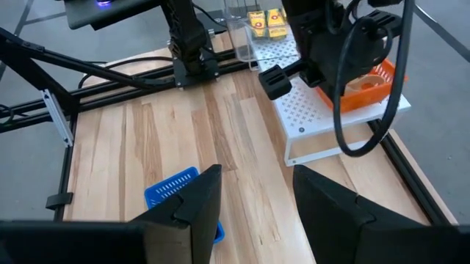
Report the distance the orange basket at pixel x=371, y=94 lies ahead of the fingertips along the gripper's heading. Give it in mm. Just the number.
284
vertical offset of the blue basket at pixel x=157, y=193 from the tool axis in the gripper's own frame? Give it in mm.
down 231
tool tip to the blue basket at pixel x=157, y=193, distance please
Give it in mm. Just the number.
430
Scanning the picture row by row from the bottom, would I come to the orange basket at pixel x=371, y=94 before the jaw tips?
no
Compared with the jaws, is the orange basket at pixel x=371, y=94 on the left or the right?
right
